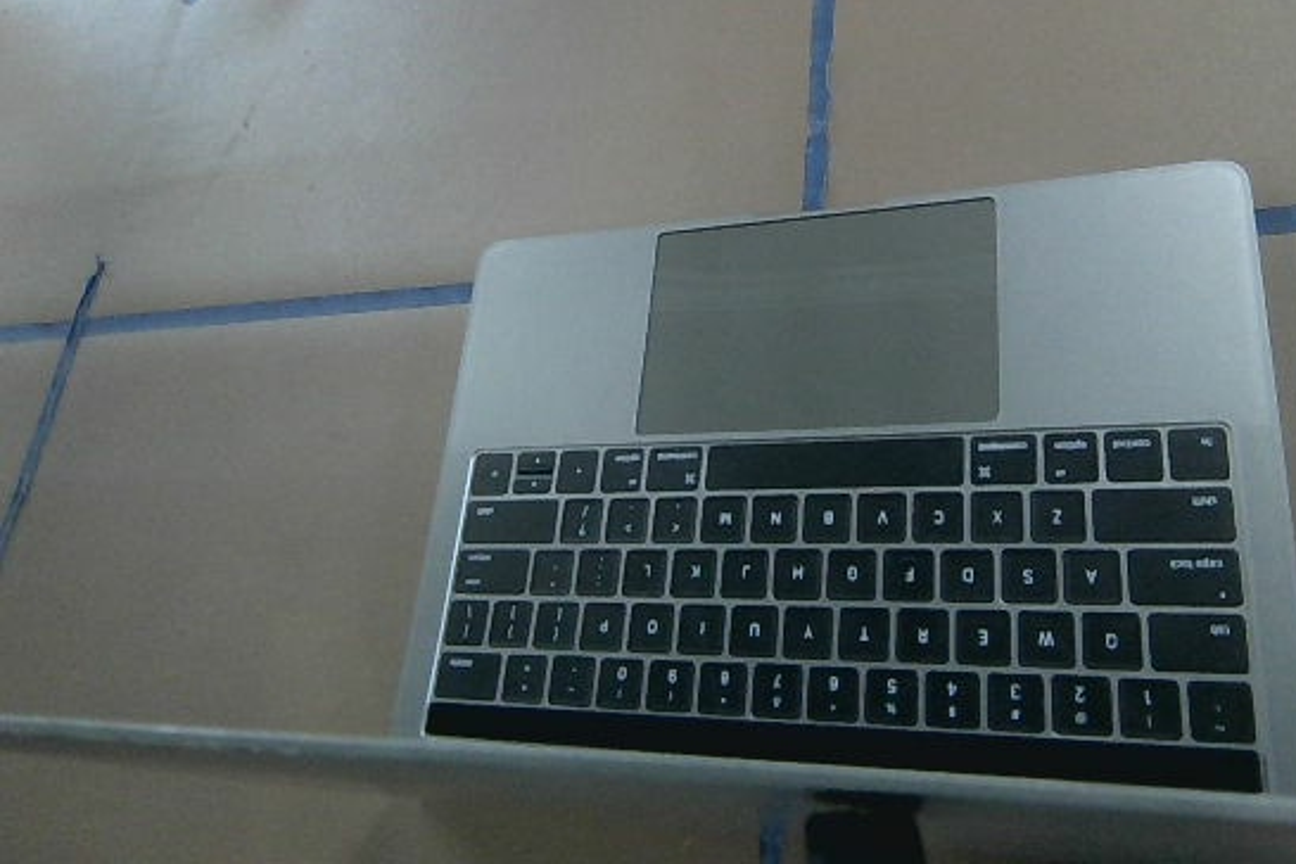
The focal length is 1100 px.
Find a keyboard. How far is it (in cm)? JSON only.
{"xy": [1014, 604], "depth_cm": 34.0}
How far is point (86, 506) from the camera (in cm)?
51.2
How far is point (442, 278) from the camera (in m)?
0.490
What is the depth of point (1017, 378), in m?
0.369
